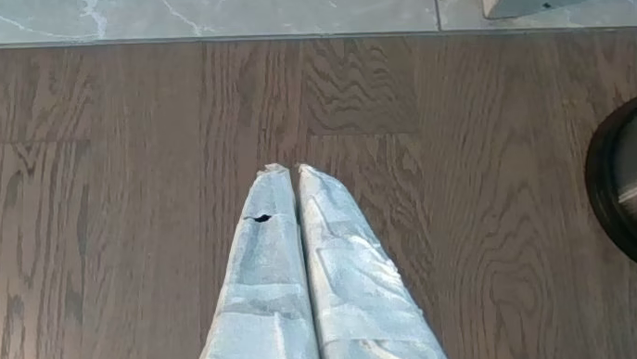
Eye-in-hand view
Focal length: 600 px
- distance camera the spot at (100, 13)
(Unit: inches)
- 29.2 in
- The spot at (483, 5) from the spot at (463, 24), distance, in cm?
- 3.9 cm
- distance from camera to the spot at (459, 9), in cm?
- 79.3 cm
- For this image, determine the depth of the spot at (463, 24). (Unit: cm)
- 78.6 cm
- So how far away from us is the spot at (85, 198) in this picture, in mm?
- 656 mm
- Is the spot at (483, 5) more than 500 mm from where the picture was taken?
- yes
